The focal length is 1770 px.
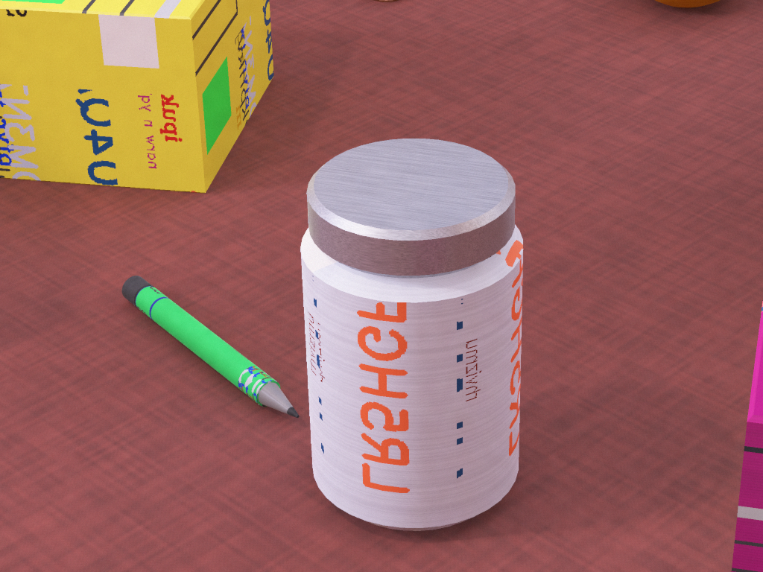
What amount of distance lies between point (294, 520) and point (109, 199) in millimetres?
223

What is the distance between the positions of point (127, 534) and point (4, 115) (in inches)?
9.57

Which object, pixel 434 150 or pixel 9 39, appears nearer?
pixel 434 150

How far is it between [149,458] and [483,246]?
146mm

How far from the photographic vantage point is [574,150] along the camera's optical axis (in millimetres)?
739

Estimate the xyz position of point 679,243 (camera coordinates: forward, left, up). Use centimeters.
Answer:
(67.2, -11.3, 1.6)

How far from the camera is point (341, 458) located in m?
0.52

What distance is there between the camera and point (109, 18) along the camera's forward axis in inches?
26.80

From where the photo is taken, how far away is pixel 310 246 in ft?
1.65

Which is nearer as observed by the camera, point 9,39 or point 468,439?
point 468,439

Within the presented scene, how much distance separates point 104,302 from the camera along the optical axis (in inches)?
25.40

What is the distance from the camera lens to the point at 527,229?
0.68m

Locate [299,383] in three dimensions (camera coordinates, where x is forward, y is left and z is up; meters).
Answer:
(0.598, 0.028, -0.033)

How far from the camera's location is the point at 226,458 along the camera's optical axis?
22.15 inches

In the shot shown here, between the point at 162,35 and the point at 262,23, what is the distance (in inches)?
4.21

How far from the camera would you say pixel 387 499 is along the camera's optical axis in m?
0.52

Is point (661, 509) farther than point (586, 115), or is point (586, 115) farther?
point (586, 115)

